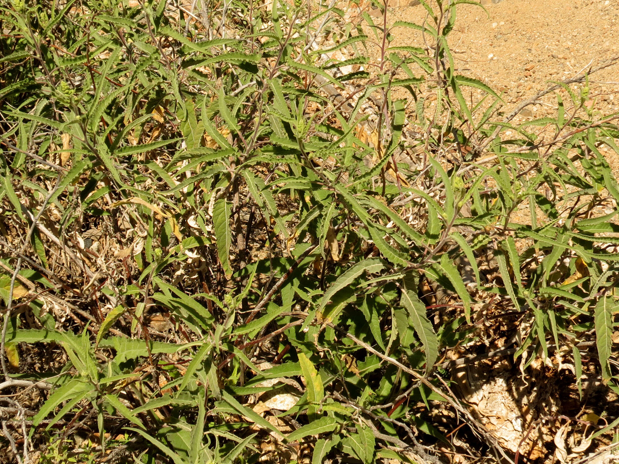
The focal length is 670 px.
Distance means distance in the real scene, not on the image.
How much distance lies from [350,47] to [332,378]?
6.53 feet

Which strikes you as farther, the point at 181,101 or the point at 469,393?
the point at 469,393

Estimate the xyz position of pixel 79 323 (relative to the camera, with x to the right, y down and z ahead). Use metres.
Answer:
(-0.77, 0.31, 2.21)

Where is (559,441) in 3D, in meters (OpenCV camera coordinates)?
(0.81, 0.68, 2.26)

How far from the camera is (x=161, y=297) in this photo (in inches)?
74.7

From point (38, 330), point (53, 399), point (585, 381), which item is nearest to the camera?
point (53, 399)

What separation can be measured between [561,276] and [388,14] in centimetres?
259

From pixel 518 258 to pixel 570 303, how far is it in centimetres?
32

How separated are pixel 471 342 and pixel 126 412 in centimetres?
119

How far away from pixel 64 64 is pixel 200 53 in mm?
448

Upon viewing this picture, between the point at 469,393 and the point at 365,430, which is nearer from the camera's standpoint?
the point at 365,430

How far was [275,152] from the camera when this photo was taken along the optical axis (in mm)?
1866

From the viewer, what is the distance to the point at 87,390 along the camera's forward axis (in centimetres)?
166

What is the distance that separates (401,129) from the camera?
2.13 metres

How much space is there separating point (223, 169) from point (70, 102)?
51 centimetres

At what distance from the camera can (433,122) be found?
7.57ft

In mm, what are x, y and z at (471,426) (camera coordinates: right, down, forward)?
(517, 626, 2205)

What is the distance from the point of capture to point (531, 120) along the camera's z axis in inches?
95.2

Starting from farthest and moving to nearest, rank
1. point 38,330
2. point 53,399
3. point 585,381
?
point 585,381
point 38,330
point 53,399

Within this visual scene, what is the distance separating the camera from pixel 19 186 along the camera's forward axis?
88.8 inches

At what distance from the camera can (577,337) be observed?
230 centimetres

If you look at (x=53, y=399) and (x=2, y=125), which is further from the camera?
(x=2, y=125)

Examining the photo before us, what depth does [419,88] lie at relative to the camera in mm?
2650
